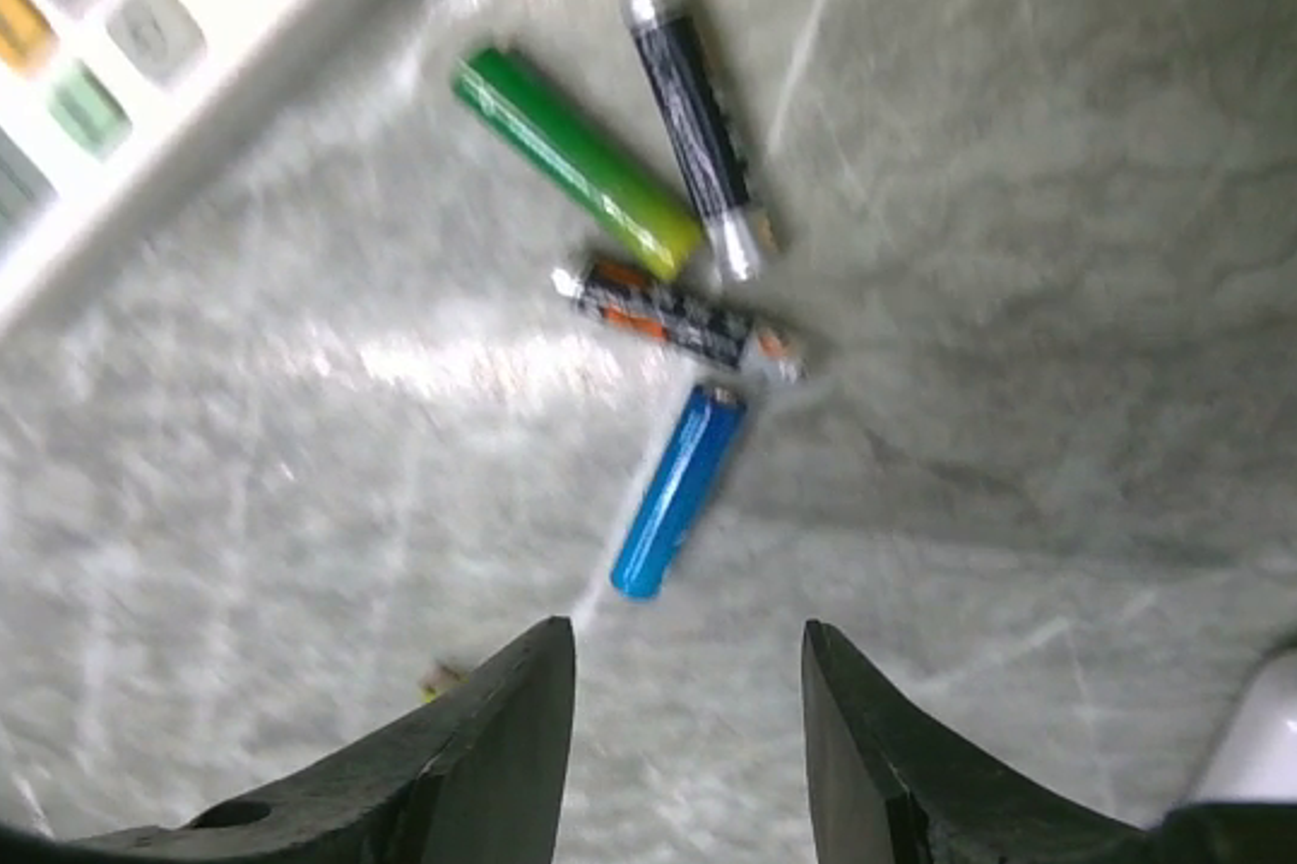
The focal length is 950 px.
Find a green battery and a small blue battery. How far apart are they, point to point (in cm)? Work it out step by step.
Green battery: pixel (499, 85), depth: about 13.9 cm
Small blue battery: pixel (713, 415), depth: about 16.2 cm
Difference in the image plane: about 5.6 cm
Depth difference = 16.2 - 13.9 = 2.3 cm
Straight-line distance = sqrt(difference in the image plane^2 + depth difference^2) = sqrt(5.6^2 + 2.3^2) = 6.1 cm
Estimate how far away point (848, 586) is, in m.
0.18
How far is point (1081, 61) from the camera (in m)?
0.13
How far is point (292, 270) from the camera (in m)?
0.17
